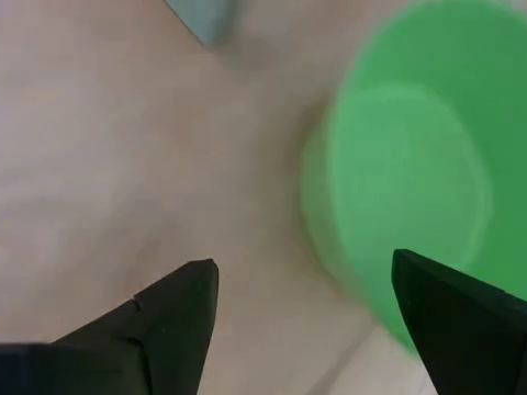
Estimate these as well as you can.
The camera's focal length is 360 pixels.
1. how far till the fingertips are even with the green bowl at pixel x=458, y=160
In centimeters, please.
5.5 centimeters
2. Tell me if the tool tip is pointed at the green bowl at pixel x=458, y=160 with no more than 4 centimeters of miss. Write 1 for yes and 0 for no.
0
